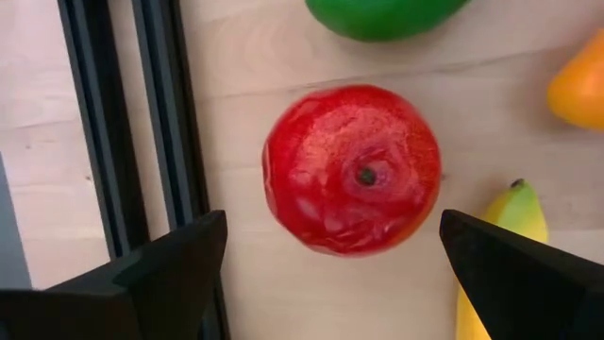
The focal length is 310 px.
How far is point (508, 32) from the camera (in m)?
0.15
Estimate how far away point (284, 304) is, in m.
0.20
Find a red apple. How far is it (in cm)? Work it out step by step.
Position in the image: (351, 156)
Endpoints: (264, 185), (439, 156)
Size in pixels = sqrt((439 - 264)**2 + (185 - 156)**2) = 177 px
Real size ~ 6.8 cm
Depth = focal length * real size / size in pixels = 310 * 6.8 / 177 = 11.9 cm
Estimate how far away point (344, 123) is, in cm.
11.0
